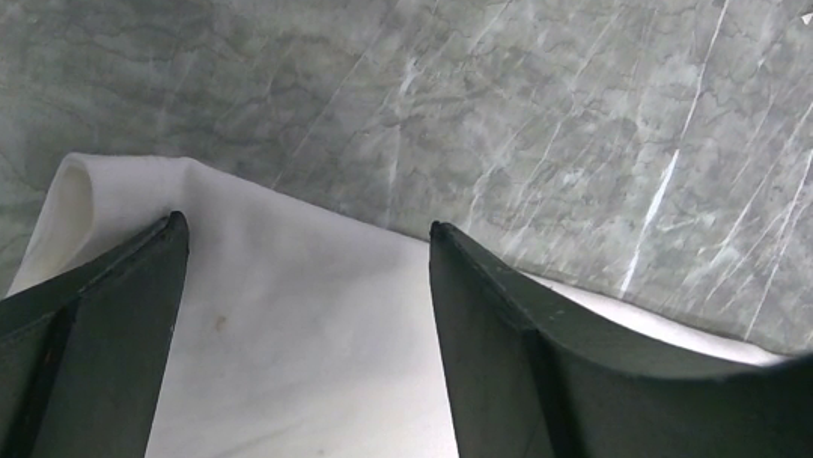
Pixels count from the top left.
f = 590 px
Q: What's the depth of the cloth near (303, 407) in this frame?
A: Approx. 0.186 m.
Q: Sideways distance, fingertips to the cloth?
A: Left 0.002 m.
